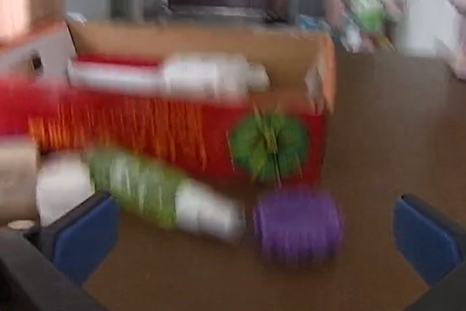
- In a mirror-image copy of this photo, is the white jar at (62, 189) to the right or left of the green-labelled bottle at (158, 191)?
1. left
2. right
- 2
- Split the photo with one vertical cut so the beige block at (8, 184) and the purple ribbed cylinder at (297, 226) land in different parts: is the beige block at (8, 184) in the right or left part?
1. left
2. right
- 1
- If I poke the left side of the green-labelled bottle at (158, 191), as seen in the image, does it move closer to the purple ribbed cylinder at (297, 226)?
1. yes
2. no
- 1
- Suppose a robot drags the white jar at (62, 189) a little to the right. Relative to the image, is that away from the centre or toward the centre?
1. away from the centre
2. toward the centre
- 2
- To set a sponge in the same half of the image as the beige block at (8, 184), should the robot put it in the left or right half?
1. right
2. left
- 2
